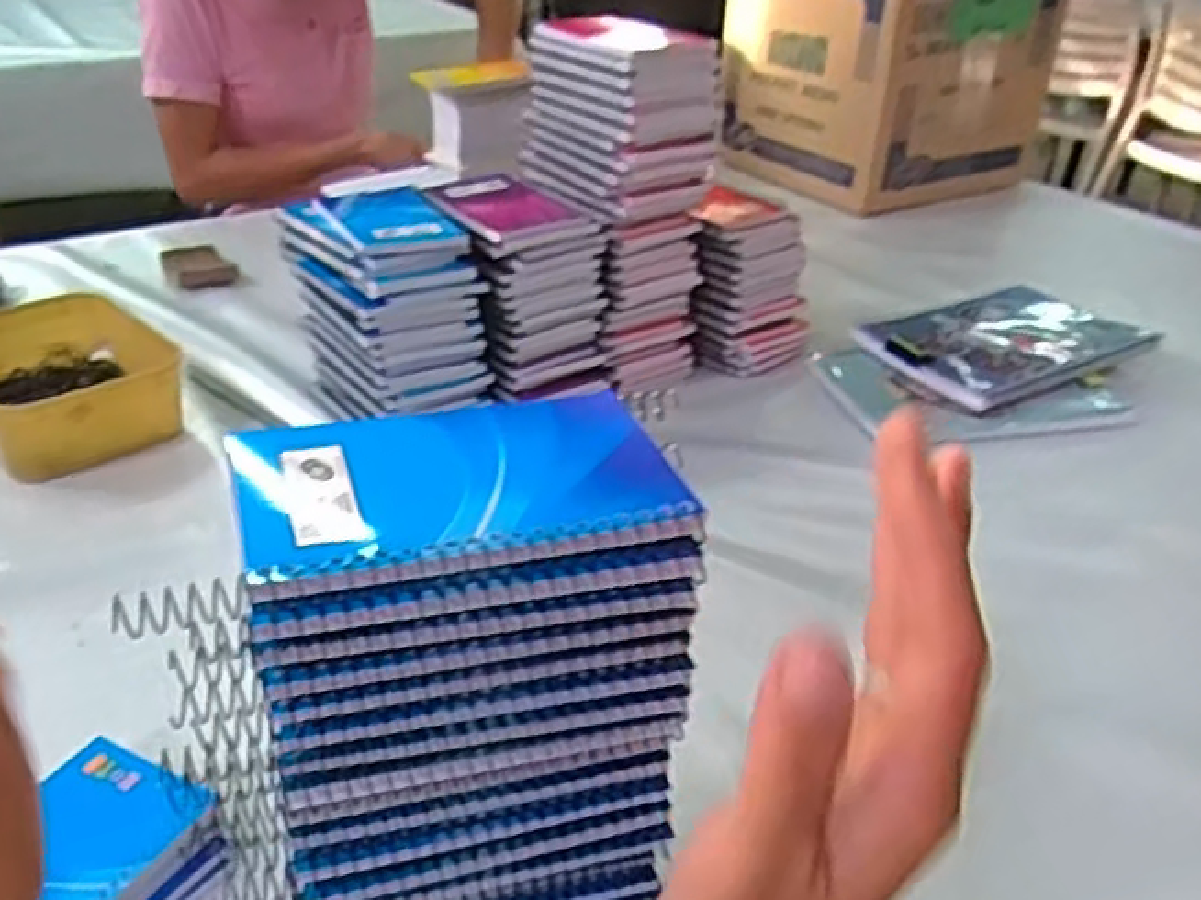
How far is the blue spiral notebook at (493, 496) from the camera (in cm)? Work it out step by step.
Edges: (238, 530), (673, 465)
Real span ≈ 13.3 cm
Apparent span = sqrt((673 - 238)^2 + (530 - 465)^2) = 440 px
Focal length ≈ 1060 px
Distance from the camera = focal length * real span / apparent span = 1060 * 13.3 / 440 = 32.0 cm
